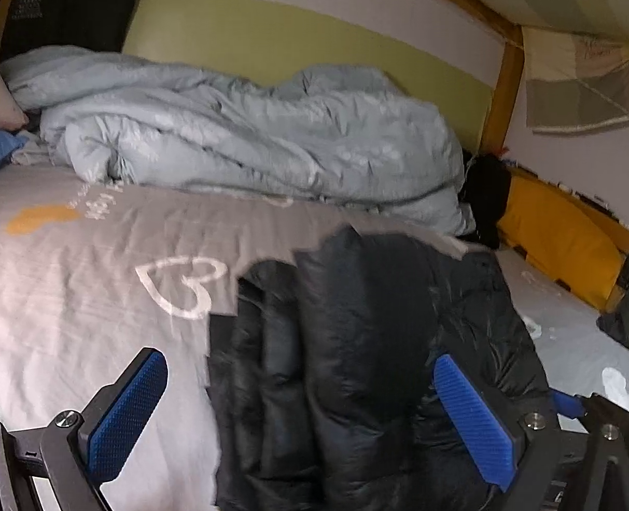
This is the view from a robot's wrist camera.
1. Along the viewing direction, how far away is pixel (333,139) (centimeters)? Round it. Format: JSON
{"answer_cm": 74}
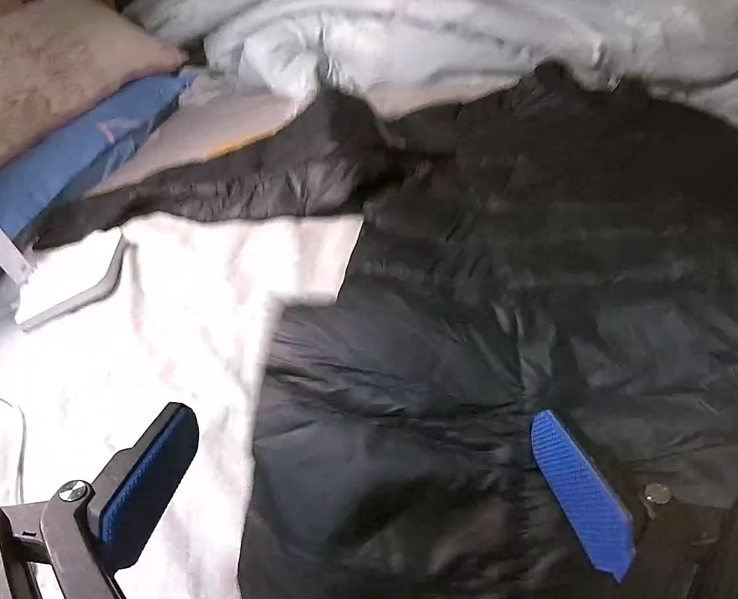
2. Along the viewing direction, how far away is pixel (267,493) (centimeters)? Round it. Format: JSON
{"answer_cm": 16}
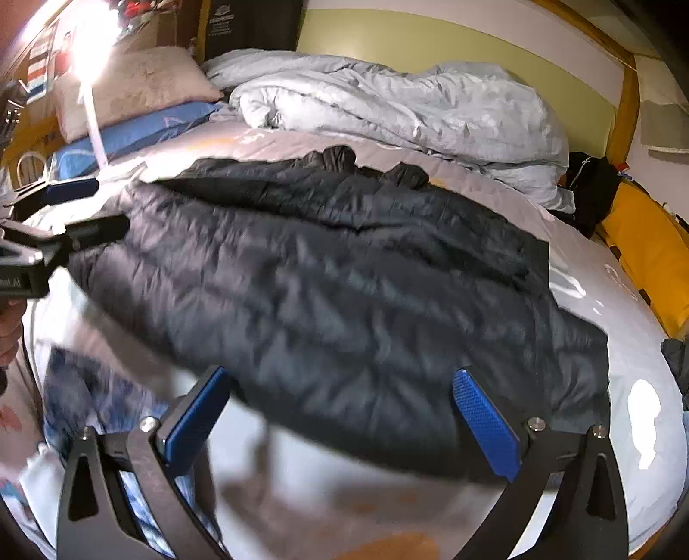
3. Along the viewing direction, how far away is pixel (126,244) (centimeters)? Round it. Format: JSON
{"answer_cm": 18}
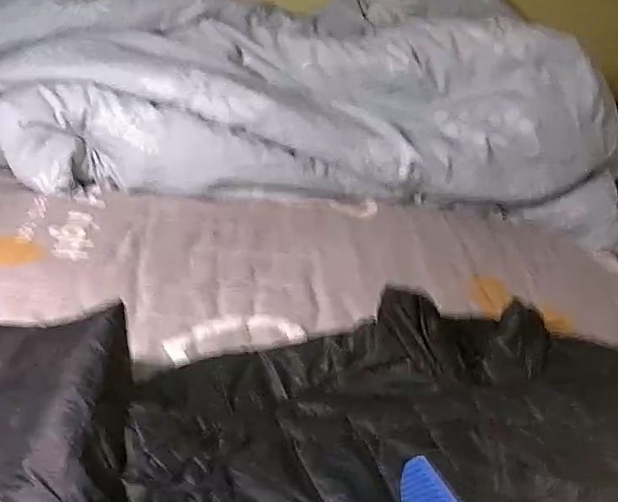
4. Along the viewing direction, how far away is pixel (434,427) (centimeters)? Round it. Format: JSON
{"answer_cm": 33}
